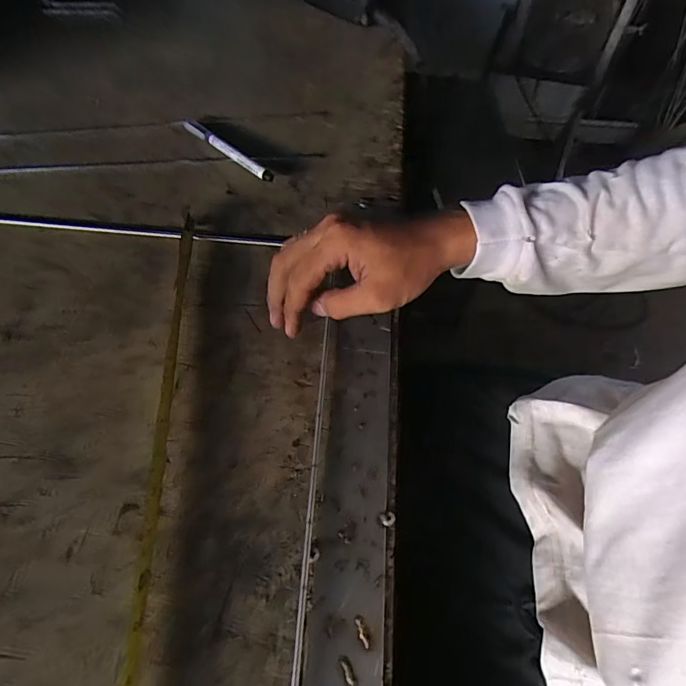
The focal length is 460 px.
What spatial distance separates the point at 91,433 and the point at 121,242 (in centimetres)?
18.7

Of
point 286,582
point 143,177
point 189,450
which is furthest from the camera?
point 143,177

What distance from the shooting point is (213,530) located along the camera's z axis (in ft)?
1.018

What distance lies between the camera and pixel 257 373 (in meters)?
0.371

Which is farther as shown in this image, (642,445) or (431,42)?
(431,42)

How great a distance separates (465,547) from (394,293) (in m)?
0.208

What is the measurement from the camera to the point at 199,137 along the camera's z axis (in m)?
0.498

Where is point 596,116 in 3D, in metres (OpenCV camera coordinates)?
(0.960, -0.859, 1.730)

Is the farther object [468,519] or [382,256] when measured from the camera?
[468,519]

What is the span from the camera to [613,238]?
0.319m

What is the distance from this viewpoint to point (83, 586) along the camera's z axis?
0.288 m

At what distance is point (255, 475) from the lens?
1.088ft

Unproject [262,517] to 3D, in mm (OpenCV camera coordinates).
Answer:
(-55, 120, 317)

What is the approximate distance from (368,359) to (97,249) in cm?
27.3

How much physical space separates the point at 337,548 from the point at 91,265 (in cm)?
32.8

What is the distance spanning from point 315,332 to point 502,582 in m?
0.236

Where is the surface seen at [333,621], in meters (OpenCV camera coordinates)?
(-0.006, 0.174, 0.288)

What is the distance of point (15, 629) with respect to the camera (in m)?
0.276

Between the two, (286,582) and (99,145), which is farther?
(99,145)

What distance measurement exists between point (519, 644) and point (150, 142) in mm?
577

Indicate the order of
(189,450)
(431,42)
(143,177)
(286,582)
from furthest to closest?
(431,42)
(143,177)
(189,450)
(286,582)

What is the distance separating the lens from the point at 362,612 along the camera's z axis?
292 mm

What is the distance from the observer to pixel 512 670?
31.3cm
